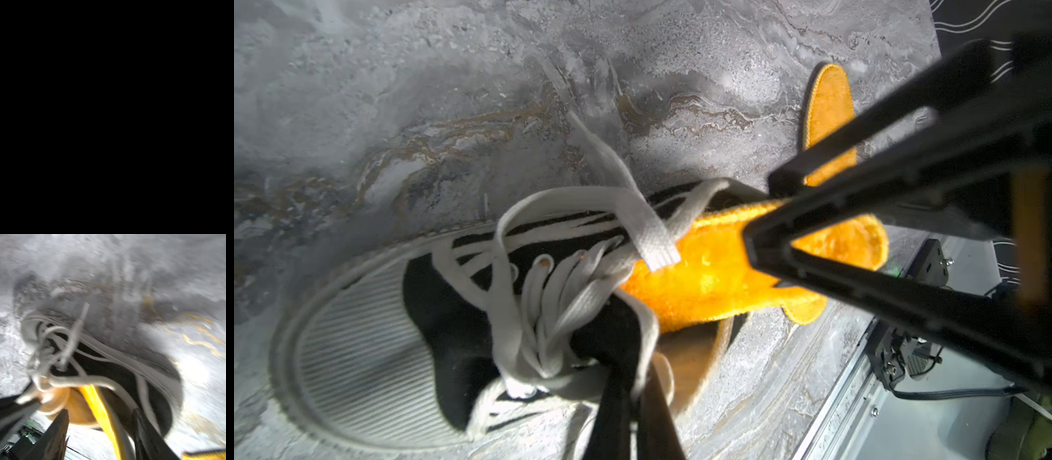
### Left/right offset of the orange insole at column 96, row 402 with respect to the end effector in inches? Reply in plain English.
Compared with the fingertips, the orange insole at column 96, row 402 sits off to the side by 0.2 in left.

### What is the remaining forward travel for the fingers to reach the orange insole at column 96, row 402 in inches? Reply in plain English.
Projected onto the approach axis, the distance from the fingertips to the orange insole at column 96, row 402 comes to 1.0 in.

